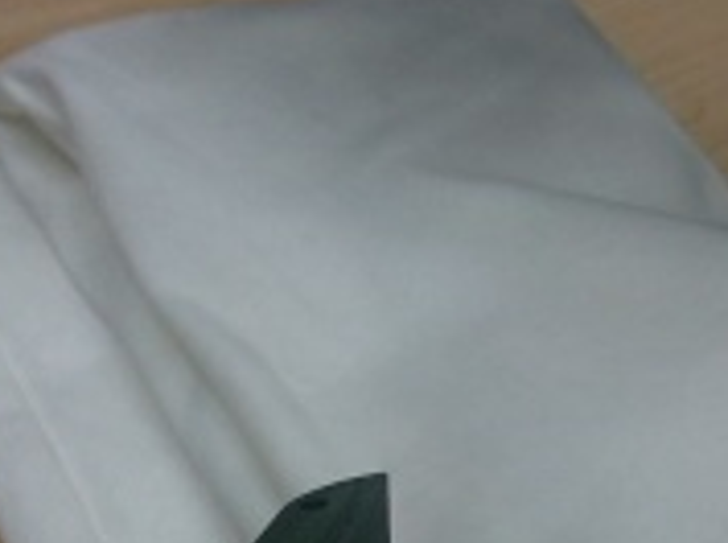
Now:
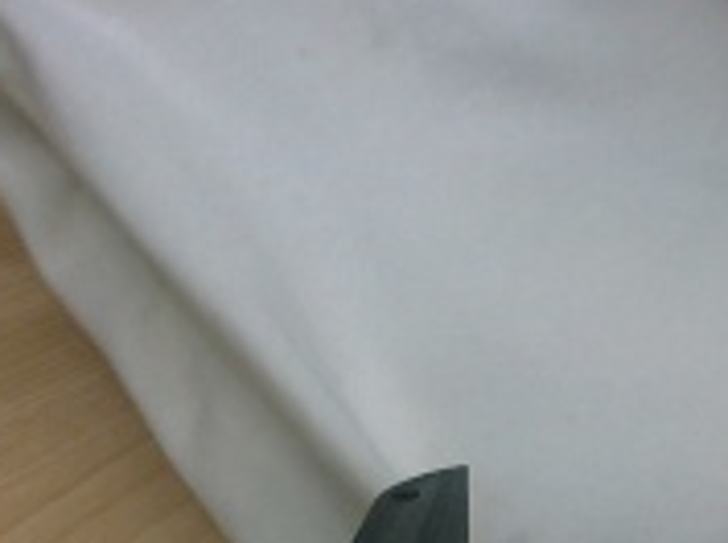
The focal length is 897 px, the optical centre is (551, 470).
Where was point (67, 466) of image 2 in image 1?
out of view
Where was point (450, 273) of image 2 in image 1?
[319, 331]
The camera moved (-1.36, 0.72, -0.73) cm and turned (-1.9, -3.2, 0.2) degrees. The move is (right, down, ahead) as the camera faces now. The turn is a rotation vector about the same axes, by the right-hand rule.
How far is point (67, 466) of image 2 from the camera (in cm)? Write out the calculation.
Match in image 1: out of view, so can't triangulate
Depth by eye ≈ 15.5 cm
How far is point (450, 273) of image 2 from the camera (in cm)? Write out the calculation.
Match in image 1: (319, 331)
Lens distortion: small
With the camera's turn undone = (319, 331) rotated by (1.9, 3.2, -0.2) degrees = (370, 303)
Disparity in x = 370 − 450 = -80 px
Pixels from centre = 370 − 551 = -181 px
Depth = (focal length × move right − pixels from centre × move ahead) / disparity = (897 × (-1.36) − (-181) × (-0.73)) / (-80) = (-1219.92 − 132.13) / (-80) = -1352.05 / (-80) = 16.9 cm
